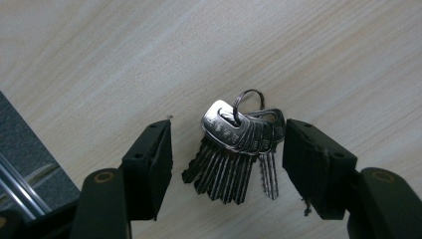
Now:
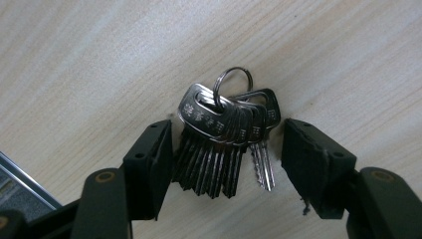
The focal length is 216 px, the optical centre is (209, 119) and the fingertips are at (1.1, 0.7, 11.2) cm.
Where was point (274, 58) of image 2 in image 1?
[283, 85]
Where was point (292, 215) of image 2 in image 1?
[294, 226]
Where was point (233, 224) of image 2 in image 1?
[240, 230]
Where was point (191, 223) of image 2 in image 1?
[202, 227]
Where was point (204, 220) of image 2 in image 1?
[215, 225]
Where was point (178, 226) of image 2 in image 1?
[190, 229]
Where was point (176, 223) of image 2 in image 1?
[188, 226]
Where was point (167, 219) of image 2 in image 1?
[180, 222]
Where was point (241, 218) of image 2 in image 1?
[248, 225]
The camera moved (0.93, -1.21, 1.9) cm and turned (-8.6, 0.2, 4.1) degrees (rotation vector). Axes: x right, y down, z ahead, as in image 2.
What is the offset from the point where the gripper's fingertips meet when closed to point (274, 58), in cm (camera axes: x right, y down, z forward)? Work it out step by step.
Same point in image 1: (283, 85)
Lens distortion: small
With the camera's turn undone = (283, 85) rotated by (8.6, -0.2, -4.1) degrees = (281, 45)
Shift in y = 45 − 58 = -13 px
Pixels from centre = 45 − 119 = -74 px
Depth = (focal length × move down − pixels from centre × move ahead) ÷ shift = (216 × (-1.21) − (-74) × 1.9) ÷ (-13) = (-261.36 − (-140.6)) ÷ (-13) = -120.76 ÷ (-13) = 9.3 cm
Right of the camera = (x − centre x) × depth ÷ focal length = (274 − 209) × 9.3 ÷ 216 = 2.8 cm
Down from the camera = (y − centre y) × depth ÷ focal length = (58 − 119) × 9.3 ÷ 216 = -2.6 cm
From the fingertips = (right, down, depth) − fingertips = (2.8, -2.6, 9.3) − (1.1, 0.7, 11.2) = (1.7, -3.3, -1.9) cm
If I closed now, would that point be between the fingertips? no
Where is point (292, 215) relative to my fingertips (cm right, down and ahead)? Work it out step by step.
Same point in image 1: (294, 226)
Lens distortion: small
With the camera's turn undone = (294, 226) rotated by (8.6, -0.2, -4.1) degrees = (294, 182)
Shift in y = 182 − 215 = -33 px
Pixels from centre = 182 − 119 = 63 px
Depth = (focal length × move down − pixels from centre × move ahead) ÷ shift = (216 × (-1.21) − 63 × 1.9) ÷ (-33) = (-261.36 − 119.7) ÷ (-33) = -381.06 ÷ (-33) = 11.5 cm
Right of the camera = (x − centre x) × depth ÷ focal length = (292 − 209) × 11.5 ÷ 216 = 4.4 cm
Down from the camera = (y − centre y) × depth ÷ focal length = (215 − 119) × 11.5 ÷ 216 = 5.1 cm
From the fingertips = (right, down, depth) − fingertips = (4.4, 5.1, 11.5) − (1.1, 0.7, 11.2) = (3.3, 4.4, 0.3) cm
If I closed now, would that point be between the fingertips? no
